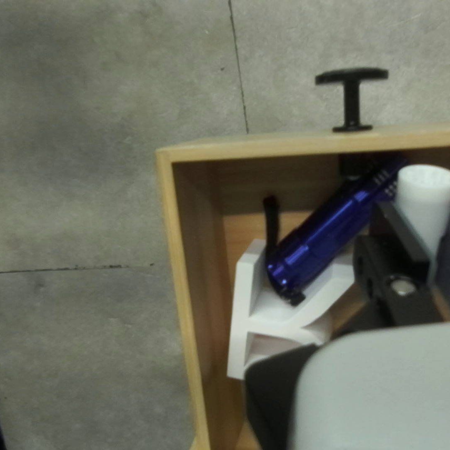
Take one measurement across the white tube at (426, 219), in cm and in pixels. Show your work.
Real span ≈ 1.7 cm
Endpoints: (398, 212), (447, 225)
Apparent span = √((447 − 398)² + (225 − 212)²) = 51 px
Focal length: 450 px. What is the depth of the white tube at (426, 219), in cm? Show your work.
Depth = focal length × real span ÷ apparent span = 450 × 1.7 ÷ 51 = 15.0 cm
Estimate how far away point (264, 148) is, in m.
0.174
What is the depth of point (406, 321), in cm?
10.4
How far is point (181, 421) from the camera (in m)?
0.445
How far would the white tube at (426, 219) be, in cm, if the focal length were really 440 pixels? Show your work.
Depth = focal length × real span ÷ apparent span = 440 × 1.7 ÷ 51 = 14.7 cm
